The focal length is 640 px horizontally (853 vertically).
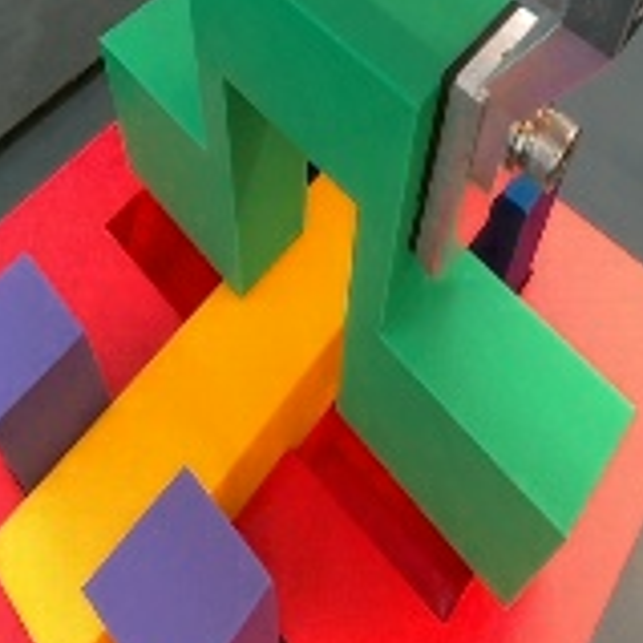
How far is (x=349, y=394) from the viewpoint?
18.8 cm

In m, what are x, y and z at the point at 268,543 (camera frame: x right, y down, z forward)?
(-0.017, 0.051, 0.201)

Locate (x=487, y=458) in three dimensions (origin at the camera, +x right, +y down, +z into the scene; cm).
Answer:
(3.7, 2.3, 14.8)

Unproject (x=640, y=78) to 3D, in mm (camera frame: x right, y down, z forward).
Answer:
(186, -106, 368)

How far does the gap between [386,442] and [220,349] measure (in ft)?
0.18

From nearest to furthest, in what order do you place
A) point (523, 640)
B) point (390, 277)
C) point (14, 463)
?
point (390, 277), point (14, 463), point (523, 640)

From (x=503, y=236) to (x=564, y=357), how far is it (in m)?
0.05

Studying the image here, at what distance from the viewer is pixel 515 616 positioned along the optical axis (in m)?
0.19

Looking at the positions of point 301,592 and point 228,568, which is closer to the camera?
point 228,568

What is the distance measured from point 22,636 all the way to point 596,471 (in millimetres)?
160

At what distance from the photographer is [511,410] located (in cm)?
15.2

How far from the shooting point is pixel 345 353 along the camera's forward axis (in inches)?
6.96

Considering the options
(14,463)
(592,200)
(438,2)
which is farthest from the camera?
(592,200)

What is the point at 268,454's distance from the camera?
7.90 inches

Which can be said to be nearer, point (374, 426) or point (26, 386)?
point (26, 386)

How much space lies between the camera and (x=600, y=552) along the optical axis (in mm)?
202

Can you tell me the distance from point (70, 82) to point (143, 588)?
0.29 m

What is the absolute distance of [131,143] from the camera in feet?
0.72

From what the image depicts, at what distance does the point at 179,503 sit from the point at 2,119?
256mm

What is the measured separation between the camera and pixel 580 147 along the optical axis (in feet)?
1.13

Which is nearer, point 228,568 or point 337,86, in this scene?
point 337,86

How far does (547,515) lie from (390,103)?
0.08 meters

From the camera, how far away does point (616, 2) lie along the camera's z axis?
0.09 meters
